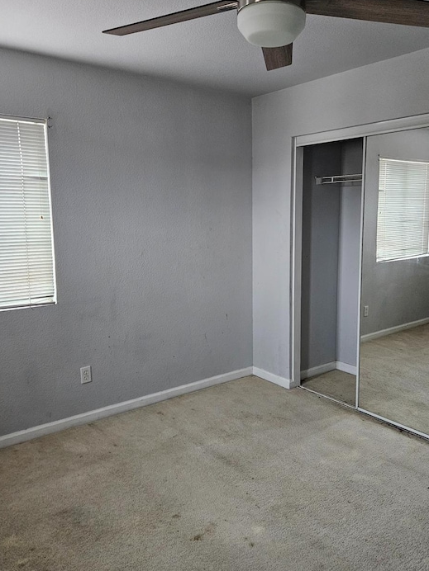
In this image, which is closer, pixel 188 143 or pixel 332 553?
pixel 332 553

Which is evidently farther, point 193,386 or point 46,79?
point 193,386

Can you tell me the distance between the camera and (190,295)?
3.82m

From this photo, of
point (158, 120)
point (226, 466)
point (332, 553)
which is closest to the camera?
point (332, 553)

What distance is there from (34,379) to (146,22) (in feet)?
7.83

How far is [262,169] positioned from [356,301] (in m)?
1.43

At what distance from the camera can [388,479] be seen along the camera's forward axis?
261 centimetres

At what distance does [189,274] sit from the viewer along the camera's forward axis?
3.79 m

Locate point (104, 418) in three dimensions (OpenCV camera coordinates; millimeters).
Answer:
(-796, 965, 3461)

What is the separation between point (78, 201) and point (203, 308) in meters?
1.35

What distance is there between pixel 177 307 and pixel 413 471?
78.9 inches

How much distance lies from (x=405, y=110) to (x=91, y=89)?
2.08 m

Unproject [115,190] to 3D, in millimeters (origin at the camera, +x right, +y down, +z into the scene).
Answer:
(-707, -684, 3324)

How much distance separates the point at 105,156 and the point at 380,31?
1914 mm

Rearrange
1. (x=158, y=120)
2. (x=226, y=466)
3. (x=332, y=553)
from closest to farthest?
(x=332, y=553)
(x=226, y=466)
(x=158, y=120)

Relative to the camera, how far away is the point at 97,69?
3148 millimetres

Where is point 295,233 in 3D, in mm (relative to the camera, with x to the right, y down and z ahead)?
(670, -435, 3806)

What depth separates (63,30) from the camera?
2456 mm

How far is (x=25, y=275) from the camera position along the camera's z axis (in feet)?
10.1

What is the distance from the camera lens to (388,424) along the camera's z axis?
3.26 meters

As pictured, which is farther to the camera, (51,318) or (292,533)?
(51,318)

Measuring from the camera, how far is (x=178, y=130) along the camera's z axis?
3572mm

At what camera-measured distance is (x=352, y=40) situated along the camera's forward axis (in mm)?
2561
